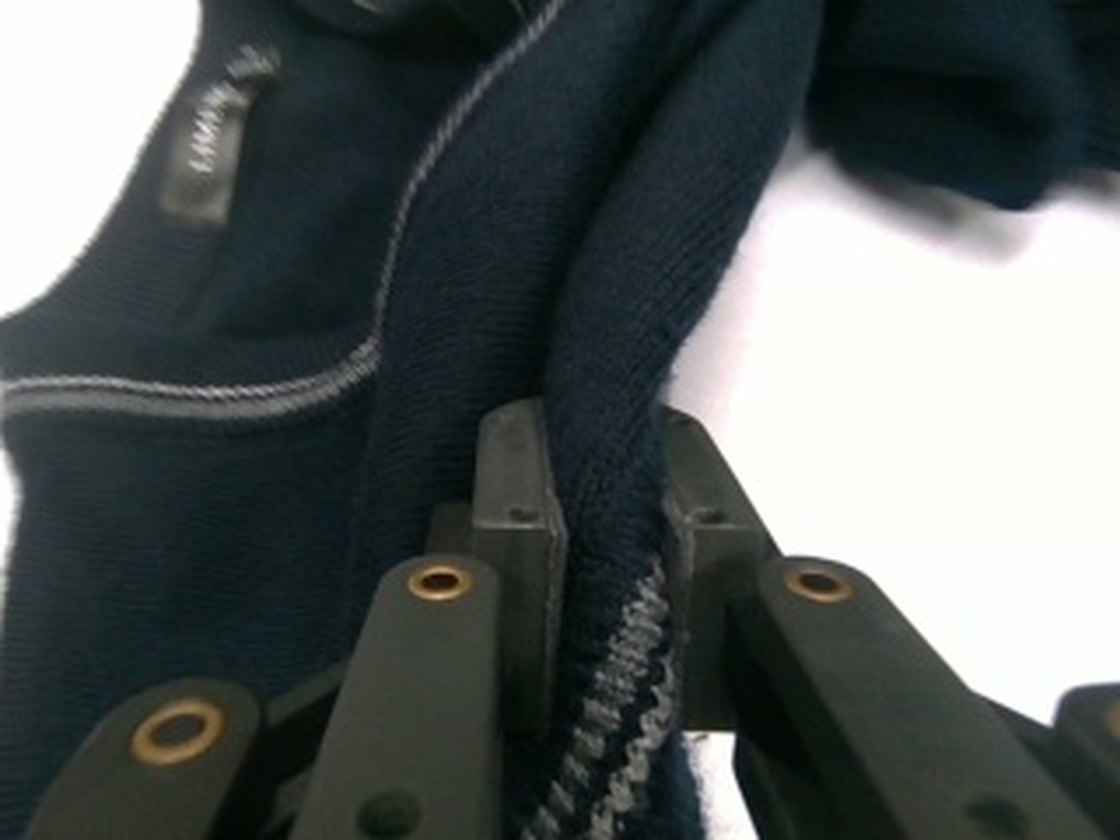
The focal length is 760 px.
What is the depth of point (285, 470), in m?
0.140
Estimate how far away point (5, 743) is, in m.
0.105
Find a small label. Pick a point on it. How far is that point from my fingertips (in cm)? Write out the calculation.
Where the fingertips would meet: pixel (574, 470), depth ≈ 11.4 cm
Small label: pixel (215, 113), depth ≈ 18.0 cm
Forward = object depth − fingertip depth = 18.0 − 11.4 = 6.6 cm
Right of the fingertips ≈ -8.0 cm
Down from the fingertips ≈ -8.1 cm
Straight-line distance = √(forward² + right² + down²) = √(6.6² + (-8.0)² + (-8.1)²) = 13.2 cm
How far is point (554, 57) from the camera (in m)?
0.125
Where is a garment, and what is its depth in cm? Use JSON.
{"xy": [460, 253], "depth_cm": 11.7}
